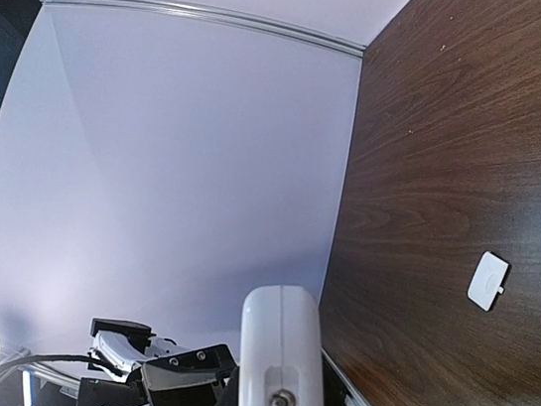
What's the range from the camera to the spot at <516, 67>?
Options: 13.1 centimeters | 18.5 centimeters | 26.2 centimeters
26.2 centimeters
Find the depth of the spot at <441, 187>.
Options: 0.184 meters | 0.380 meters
0.380 meters
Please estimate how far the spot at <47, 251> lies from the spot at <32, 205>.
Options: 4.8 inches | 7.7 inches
4.8 inches
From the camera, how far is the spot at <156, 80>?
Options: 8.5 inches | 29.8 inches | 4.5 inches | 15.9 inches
29.8 inches
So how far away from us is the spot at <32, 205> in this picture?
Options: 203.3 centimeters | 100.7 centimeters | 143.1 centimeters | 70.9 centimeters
70.9 centimeters
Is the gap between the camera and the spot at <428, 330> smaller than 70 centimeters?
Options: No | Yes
Yes
